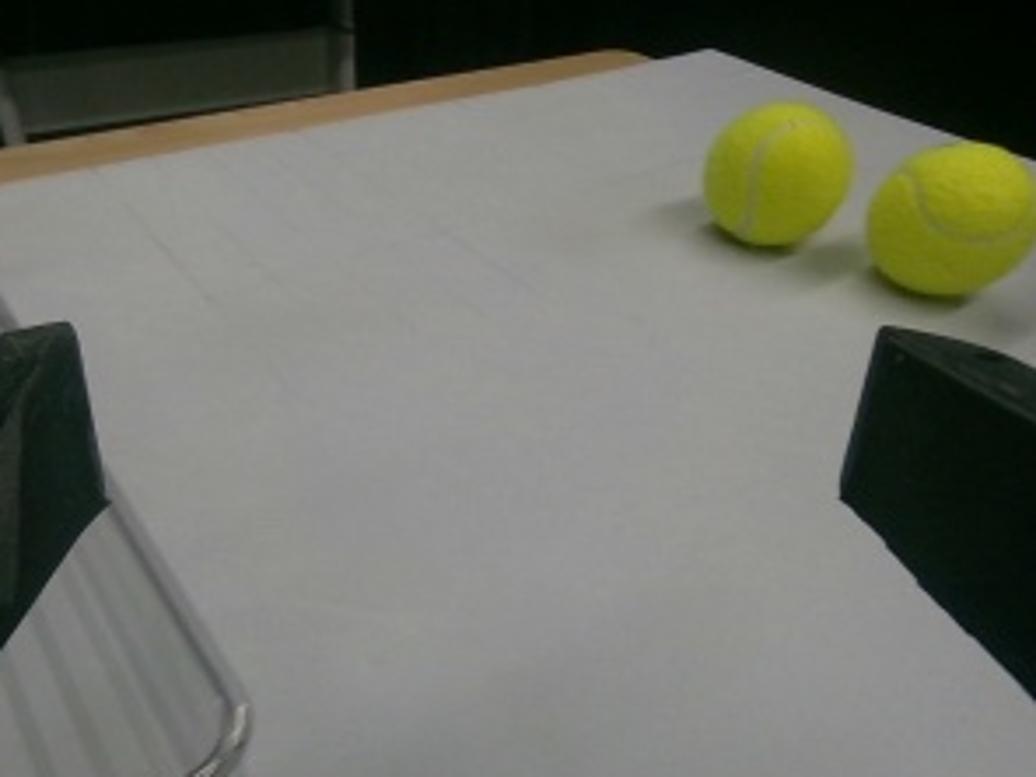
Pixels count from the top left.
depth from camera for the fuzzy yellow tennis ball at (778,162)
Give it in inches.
about 13.2 in
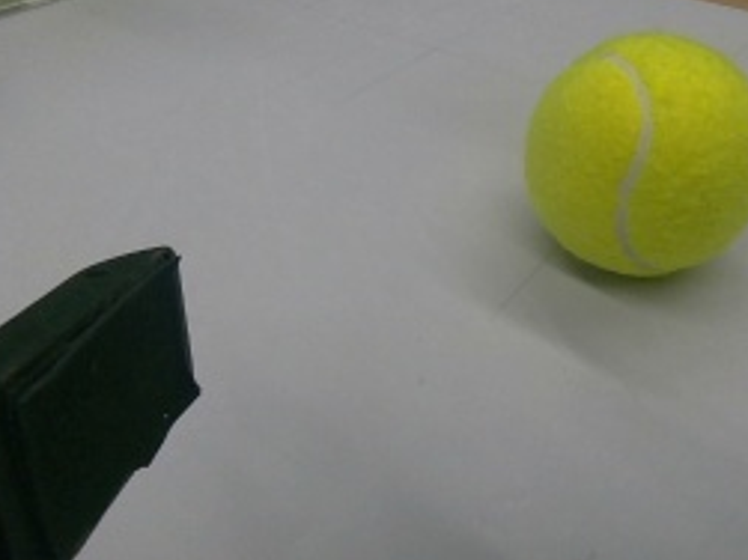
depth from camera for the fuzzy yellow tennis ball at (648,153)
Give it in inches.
about 6.0 in
